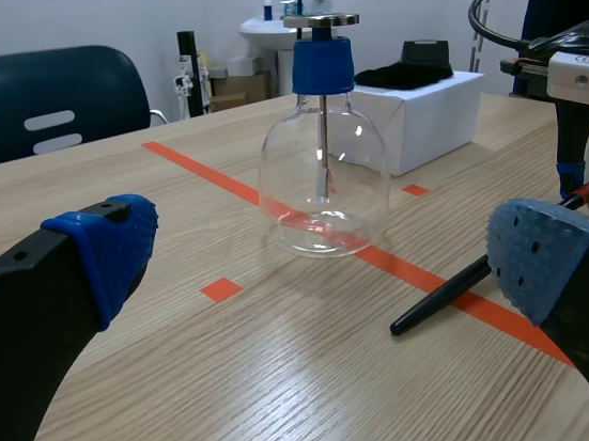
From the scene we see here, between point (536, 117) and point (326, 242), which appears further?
point (536, 117)

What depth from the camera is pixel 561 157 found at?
0.318 metres

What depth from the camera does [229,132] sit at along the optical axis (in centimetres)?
57.2

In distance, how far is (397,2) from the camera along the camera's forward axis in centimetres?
260.8

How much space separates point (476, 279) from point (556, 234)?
176 mm

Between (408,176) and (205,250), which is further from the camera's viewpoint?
(408,176)

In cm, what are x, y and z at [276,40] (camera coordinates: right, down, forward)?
(-9.9, -97.2, 224.7)

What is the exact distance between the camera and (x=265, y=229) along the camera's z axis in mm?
335

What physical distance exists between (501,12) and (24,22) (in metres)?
2.382

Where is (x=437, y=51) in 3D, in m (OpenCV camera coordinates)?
(0.797, -0.942, 2.352)

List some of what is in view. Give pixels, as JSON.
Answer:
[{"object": "glass flask", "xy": [322, 168]}]

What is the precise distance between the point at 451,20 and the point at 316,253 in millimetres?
2722

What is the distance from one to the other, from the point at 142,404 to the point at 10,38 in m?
2.118

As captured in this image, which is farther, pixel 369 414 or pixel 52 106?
pixel 52 106

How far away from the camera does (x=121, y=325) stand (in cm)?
24.1

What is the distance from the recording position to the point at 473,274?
0.824 ft

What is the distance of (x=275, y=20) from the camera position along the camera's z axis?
247.8 cm

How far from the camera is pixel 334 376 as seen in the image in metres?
0.207
